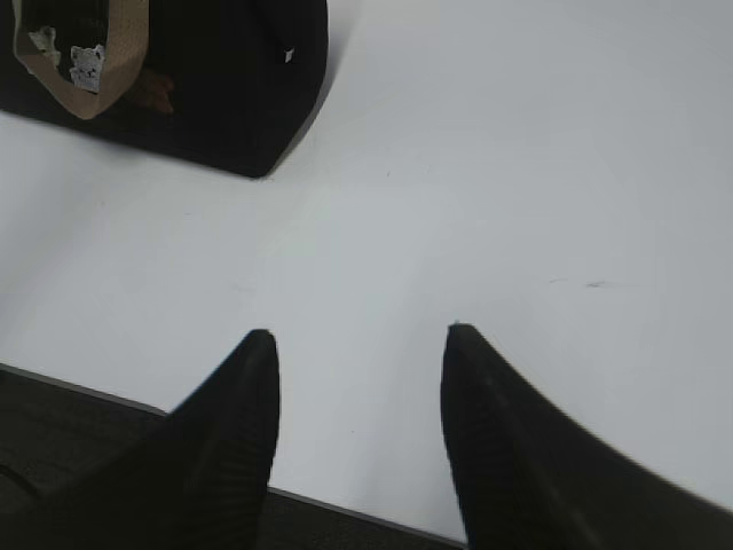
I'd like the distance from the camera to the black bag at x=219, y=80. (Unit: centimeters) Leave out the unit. 37.8
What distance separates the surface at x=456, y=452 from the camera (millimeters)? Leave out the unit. 109
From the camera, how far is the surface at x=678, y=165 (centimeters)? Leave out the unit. 43.3
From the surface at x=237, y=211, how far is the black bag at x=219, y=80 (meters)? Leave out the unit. 0.091
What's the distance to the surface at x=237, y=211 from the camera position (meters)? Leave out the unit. 0.410
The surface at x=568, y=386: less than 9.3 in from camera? no
